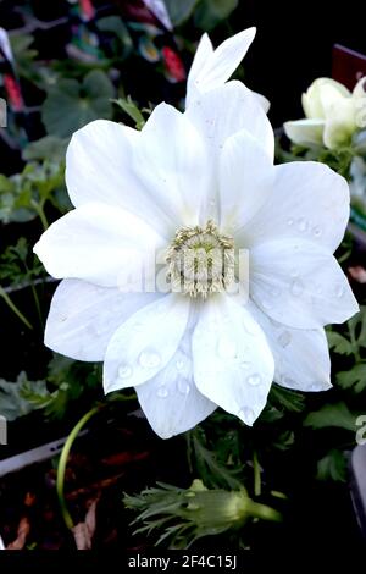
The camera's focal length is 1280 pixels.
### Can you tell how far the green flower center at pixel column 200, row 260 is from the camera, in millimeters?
About 287 millimeters

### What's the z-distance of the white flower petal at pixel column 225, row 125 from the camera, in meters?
About 0.277 meters

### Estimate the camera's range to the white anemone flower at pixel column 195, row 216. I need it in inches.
About 11.3 inches

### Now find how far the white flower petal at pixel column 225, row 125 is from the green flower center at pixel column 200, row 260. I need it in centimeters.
About 3.1 centimeters

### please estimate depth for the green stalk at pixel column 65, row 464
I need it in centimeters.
About 35.3 centimeters

